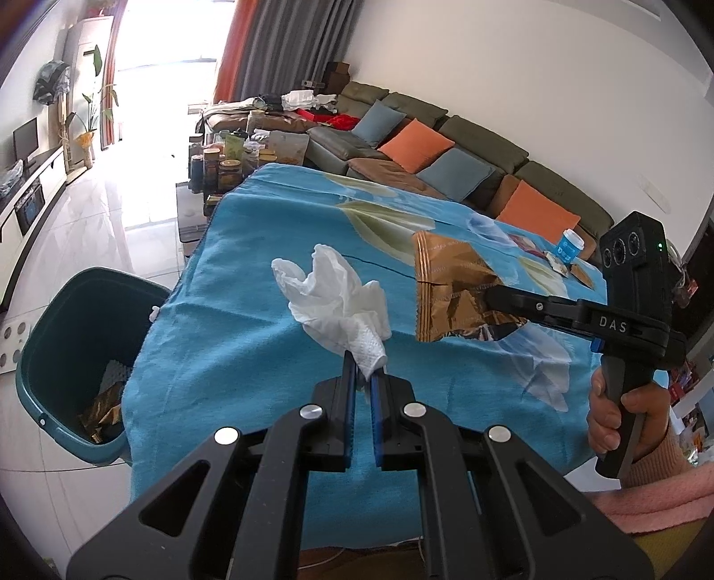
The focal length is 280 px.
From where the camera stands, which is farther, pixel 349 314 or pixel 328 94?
pixel 328 94

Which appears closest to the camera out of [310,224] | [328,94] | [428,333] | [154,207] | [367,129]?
[428,333]

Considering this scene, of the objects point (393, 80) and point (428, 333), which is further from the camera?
point (393, 80)

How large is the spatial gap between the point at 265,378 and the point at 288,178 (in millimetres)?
307

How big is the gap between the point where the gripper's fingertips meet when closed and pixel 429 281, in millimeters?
68

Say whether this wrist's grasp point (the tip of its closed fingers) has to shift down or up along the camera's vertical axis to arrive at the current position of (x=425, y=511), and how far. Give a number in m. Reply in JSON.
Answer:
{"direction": "down", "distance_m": 0.019}

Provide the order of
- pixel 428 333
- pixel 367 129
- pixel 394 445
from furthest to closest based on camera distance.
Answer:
pixel 367 129 > pixel 428 333 > pixel 394 445

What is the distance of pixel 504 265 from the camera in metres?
0.375

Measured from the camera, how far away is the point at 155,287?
0.709ft

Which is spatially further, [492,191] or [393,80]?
[393,80]

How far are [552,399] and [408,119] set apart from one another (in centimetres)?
232.2

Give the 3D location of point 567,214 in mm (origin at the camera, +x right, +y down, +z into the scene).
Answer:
(1162, -399, 1138)

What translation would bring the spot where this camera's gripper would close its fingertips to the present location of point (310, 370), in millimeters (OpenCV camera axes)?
(-28, 16, 30)

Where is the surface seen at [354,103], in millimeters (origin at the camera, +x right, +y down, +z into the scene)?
(-33, -1932, 2404)

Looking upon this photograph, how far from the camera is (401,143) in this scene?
6.111 feet

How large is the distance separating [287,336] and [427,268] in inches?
3.92

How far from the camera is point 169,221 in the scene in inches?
54.44

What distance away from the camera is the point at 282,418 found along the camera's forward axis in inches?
2.89

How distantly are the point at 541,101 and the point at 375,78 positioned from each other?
192.6cm

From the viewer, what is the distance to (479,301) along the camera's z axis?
0.170 metres

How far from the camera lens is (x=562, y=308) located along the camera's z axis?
136 millimetres

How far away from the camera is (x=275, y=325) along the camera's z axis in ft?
0.580

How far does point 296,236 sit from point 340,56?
3994mm

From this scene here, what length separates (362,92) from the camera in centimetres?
236.9

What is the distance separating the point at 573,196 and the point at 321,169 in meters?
1.848

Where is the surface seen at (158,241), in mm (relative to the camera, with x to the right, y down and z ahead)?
(-1133, -260, 1244)

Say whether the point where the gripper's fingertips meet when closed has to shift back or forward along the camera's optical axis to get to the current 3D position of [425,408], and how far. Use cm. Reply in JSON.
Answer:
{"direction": "back", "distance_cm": 5.3}
